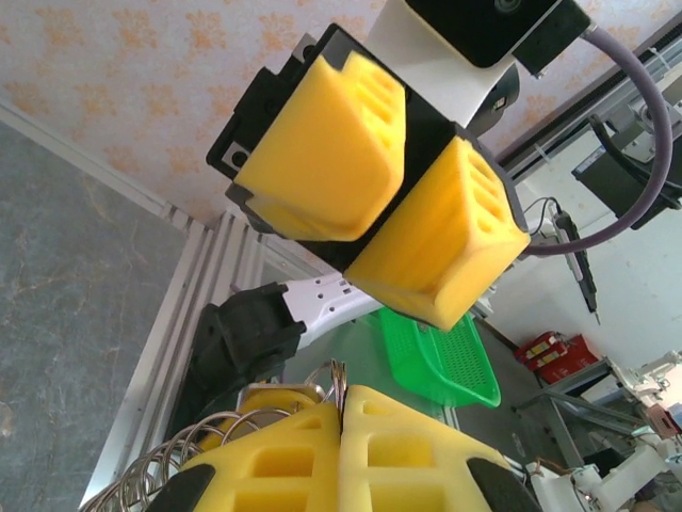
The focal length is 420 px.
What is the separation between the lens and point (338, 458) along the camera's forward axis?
6.5cm

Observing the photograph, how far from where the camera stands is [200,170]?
2.221ft

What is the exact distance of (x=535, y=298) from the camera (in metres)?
3.740

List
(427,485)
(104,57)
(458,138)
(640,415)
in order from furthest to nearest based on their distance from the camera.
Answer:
(640,415), (104,57), (458,138), (427,485)

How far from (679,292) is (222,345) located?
4.511 metres

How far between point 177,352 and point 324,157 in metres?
0.466

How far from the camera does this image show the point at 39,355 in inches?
15.02

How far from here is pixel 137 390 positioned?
428 mm

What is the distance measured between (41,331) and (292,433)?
0.422 meters

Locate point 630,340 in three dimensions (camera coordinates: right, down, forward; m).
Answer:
(2.856, 0.812, 4.026)

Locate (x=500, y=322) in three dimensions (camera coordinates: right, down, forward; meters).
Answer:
(1.545, 0.616, 3.926)

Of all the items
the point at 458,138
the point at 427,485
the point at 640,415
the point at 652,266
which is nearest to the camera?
the point at 427,485

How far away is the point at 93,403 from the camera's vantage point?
0.389 meters

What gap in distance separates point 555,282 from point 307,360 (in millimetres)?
3574

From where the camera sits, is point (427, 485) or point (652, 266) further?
point (652, 266)

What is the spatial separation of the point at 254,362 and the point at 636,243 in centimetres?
389.8

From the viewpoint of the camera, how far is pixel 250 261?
69.2 cm

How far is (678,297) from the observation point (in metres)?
3.692

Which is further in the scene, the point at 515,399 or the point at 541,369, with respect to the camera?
the point at 541,369

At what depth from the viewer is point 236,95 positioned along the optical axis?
607mm

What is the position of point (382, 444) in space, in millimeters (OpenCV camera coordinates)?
(8, 31, 68)

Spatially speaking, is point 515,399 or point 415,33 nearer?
point 415,33

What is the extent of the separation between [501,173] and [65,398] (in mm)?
411
